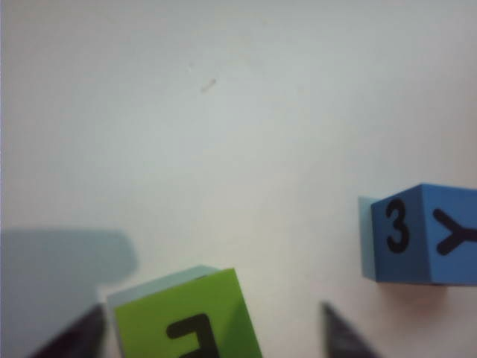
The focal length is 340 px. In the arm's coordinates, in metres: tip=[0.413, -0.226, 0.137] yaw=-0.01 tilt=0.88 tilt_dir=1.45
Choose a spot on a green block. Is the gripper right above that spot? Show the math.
Green block: pixel (197, 318)
Spot straight below the gripper: (204, 313)
Offset right in the picture ≈ -0.003 m
Offset up in the picture ≈ -0.002 m
Picture right, in the arm's axes = (cos(yaw), sin(yaw)) = (cos(-0.01), sin(-0.01)) = (1.000, -0.010)
Picture up, in the arm's axes = (-sin(yaw), cos(yaw)) = (0.010, 1.000)
Move = offset right × picture right + offset up × picture up = -0.003 × (1.000, -0.010) + (-0.002) × (0.010, 1.000) = (-0.003, -0.002) m
New position = tip + move = (0.413, -0.226) + (-0.003, -0.002) = (0.410, -0.228) m
Length of the move = √((-0.003)² + (-0.002)²) = 0.004 m
Lined up (within 0.02 m)? 0.004 < 0.02, so yes
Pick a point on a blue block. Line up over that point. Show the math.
Blue block: pixel (425, 225)
Spot straight below the gripper: (204, 313)
Offset right in the picture ≈ 0.109 m
Offset up in the picture ≈ 0.044 m
Picture right, in the arm's axes = (cos(yaw), sin(yaw)) = (cos(-0.01), sin(-0.01)) = (1.000, -0.010)
Picture up, in the arm's axes = (-sin(yaw), cos(yaw)) = (0.010, 1.000)
Move = offset right × picture right + offset up × picture up = 0.109 × (1.000, -0.010) + 0.044 × (0.010, 1.000) = (0.109, 0.043) m
New position = tip + move = (0.413, -0.226) + (0.109, 0.043) = (0.522, -0.183) m
Length of the move = √(0.109² + 0.043²) = 0.117 m
Lined up already (within 0.02 m)? 0.117 ≥ 0.02, so no
